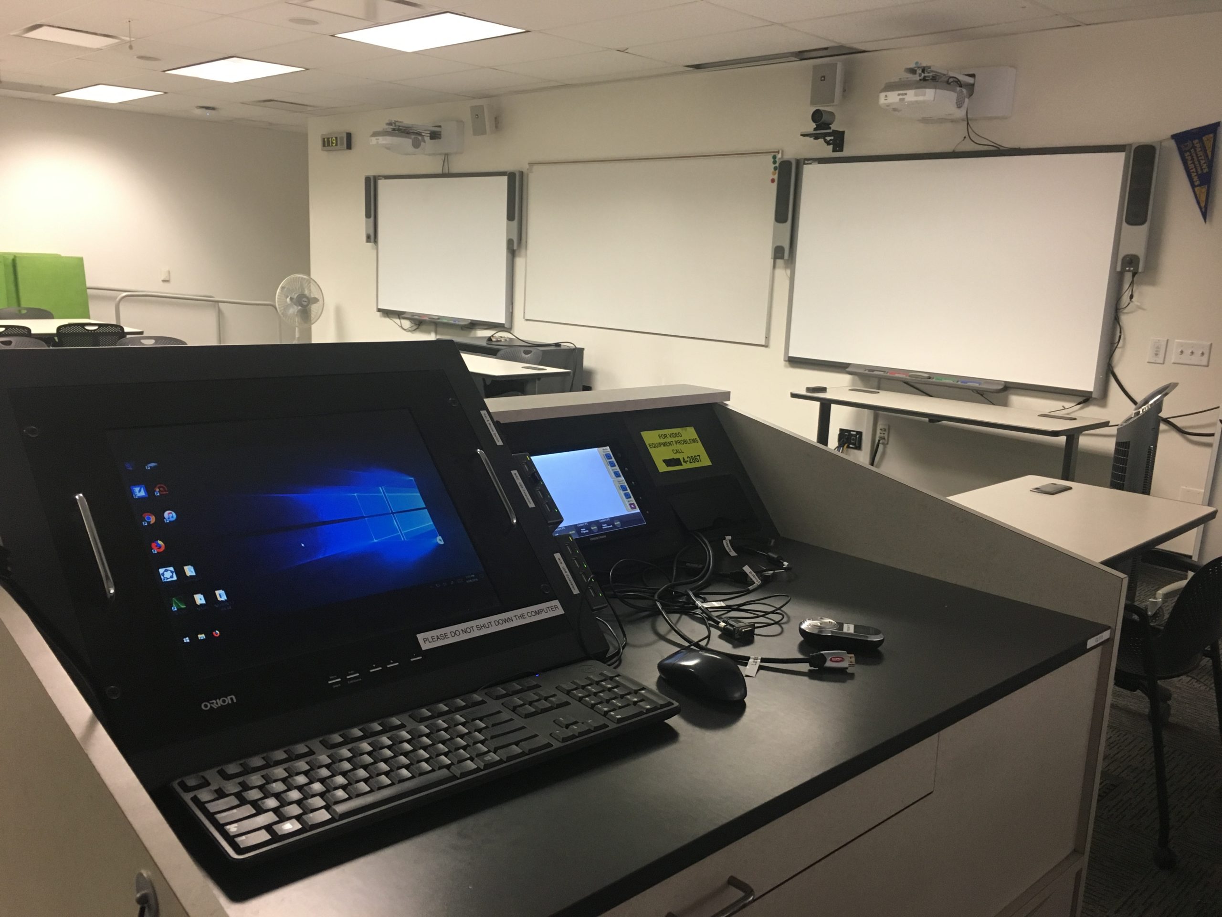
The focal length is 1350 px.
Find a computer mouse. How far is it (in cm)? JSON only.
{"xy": [704, 674], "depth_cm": 158.0}
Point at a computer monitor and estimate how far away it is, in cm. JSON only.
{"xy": [589, 492], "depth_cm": 201.1}
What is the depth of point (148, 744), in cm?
131.8
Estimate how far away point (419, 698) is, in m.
1.471
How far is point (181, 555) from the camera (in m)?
1.414
